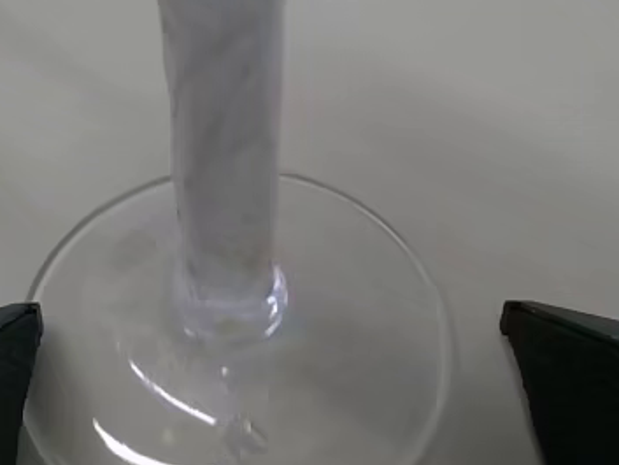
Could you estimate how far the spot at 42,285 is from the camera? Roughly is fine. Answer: 4in
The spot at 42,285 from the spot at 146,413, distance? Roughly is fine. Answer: 1in
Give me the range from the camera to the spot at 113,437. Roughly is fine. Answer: 4in
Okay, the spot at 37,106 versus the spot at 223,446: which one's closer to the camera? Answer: The spot at 223,446
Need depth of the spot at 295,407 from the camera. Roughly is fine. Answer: 4in
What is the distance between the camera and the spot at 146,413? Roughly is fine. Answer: 4in
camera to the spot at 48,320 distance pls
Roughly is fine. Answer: 4in
